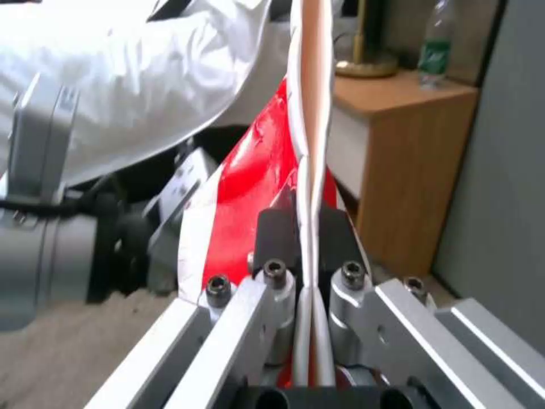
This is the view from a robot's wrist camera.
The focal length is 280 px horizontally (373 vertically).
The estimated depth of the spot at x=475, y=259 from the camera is 72.5 centimetres.
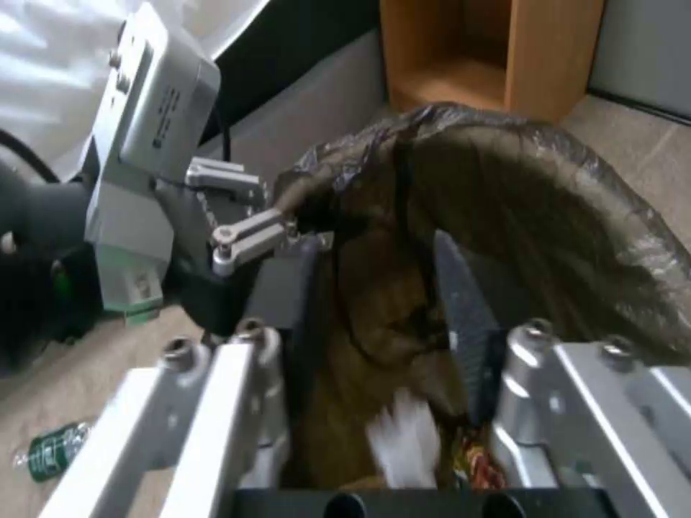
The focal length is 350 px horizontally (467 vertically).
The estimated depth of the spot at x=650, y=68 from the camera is 76.0 centimetres.
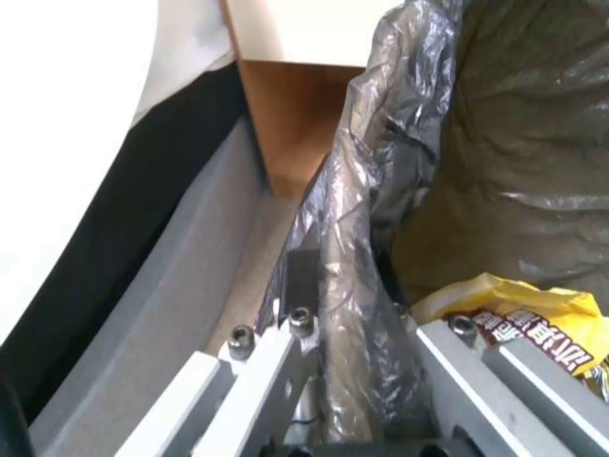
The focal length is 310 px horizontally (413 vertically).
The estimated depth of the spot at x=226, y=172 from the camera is 53.1 centimetres.
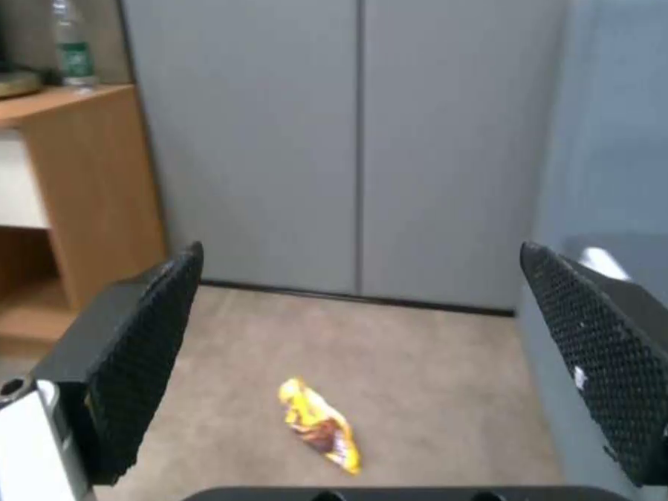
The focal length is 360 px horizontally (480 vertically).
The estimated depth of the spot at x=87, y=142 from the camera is 73.0 centimetres.
